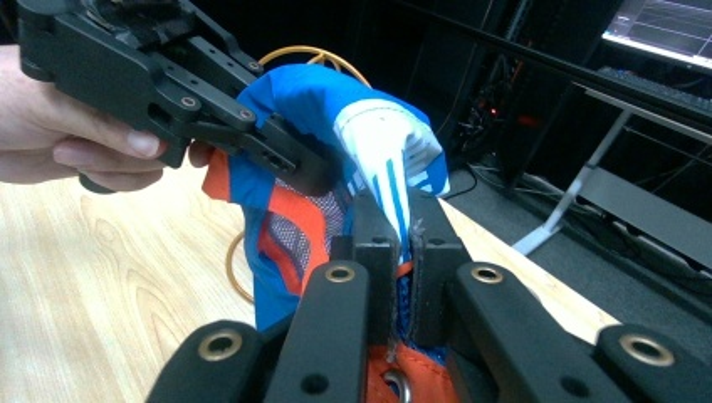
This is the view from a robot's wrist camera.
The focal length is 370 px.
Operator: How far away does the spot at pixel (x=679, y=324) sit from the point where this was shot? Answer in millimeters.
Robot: Approximately 1424 millimeters.
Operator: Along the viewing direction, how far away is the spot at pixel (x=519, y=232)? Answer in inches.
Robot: It's about 67.3 inches away.
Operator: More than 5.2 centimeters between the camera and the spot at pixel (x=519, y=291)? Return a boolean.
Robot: true
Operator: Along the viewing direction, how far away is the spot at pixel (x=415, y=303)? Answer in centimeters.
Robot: 8.1 centimeters from the camera.
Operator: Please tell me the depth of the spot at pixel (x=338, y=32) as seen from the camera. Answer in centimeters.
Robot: It's 156.1 centimeters away.
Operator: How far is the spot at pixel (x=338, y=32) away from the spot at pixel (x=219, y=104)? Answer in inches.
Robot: Roughly 62.0 inches.
